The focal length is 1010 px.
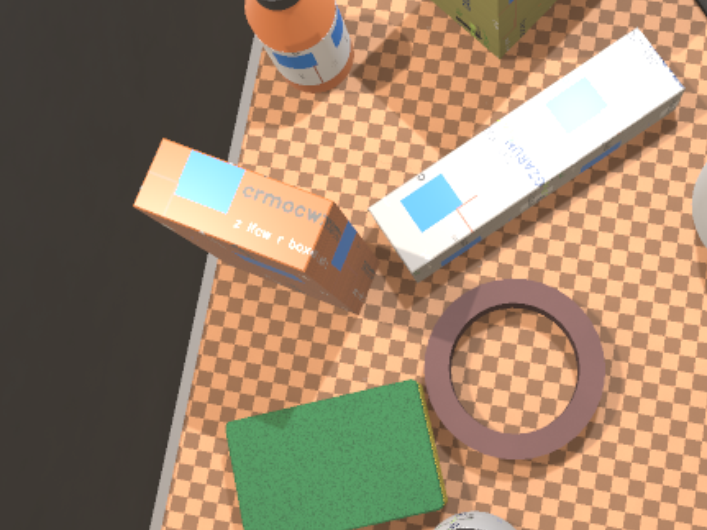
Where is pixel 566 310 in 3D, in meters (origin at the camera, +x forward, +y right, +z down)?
(0.584, 0.125, 0.027)

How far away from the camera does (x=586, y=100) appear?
0.587 meters

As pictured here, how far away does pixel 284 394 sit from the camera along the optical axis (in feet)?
2.054

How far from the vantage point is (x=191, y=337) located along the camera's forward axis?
1391 millimetres

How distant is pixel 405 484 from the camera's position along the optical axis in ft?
1.867

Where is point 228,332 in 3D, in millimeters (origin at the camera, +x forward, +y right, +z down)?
(638, -78, 42)

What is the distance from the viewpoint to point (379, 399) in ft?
1.901

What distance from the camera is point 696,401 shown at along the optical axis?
58.7 centimetres

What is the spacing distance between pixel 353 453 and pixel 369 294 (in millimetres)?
103

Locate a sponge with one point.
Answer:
[335, 465]

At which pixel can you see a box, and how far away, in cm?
(527, 155), 58.7 cm

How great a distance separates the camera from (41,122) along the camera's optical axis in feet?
2.986

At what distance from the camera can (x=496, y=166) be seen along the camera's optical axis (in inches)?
23.18
